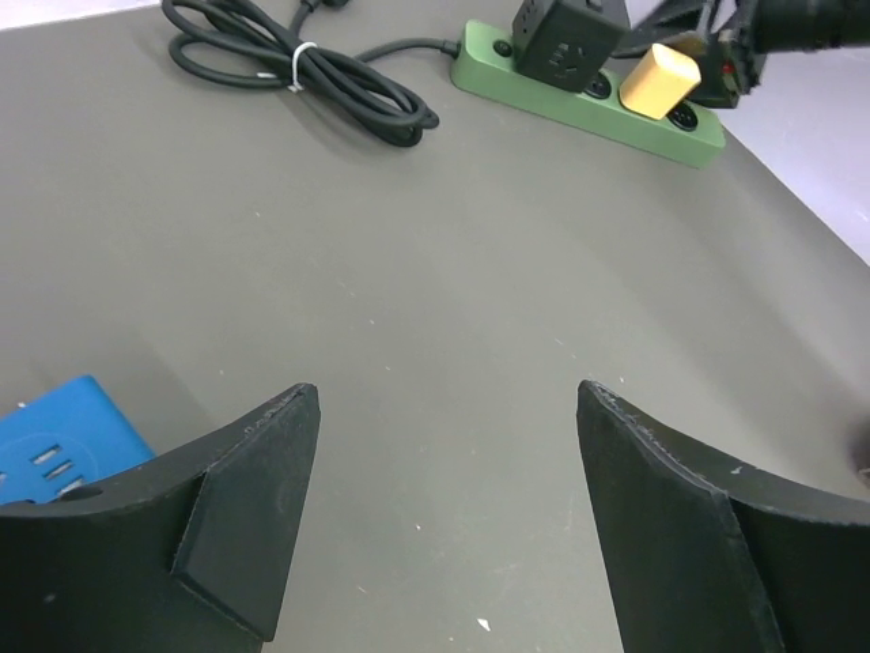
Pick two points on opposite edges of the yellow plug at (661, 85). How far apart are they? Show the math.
Actual span ≈ 4.5 cm
Edges: (639, 63), (678, 102)
Span in pixels = √((678 - 639)² + (102 - 63)²) = 55 px
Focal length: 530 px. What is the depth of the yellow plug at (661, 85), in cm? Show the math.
Distance from the camera = focal length × actual span / span in pixels = 530 × 4.5 / 55 = 43.4 cm
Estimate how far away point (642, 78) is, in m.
0.412
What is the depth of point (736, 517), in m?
0.066
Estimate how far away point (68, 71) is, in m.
0.292
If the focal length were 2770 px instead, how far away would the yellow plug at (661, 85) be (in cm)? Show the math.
Distance from the camera = focal length × actual span / span in pixels = 2770 × 4.5 / 55 = 226.6 cm
